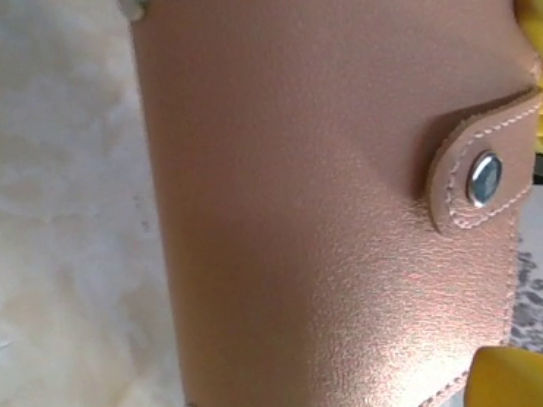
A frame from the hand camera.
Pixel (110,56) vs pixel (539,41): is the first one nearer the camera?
no
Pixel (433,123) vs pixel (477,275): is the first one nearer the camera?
yes
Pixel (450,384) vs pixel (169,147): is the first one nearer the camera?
no
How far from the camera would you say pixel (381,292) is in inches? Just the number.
3.8
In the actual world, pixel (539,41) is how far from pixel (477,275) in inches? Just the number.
1.7
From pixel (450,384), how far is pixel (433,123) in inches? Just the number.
2.1
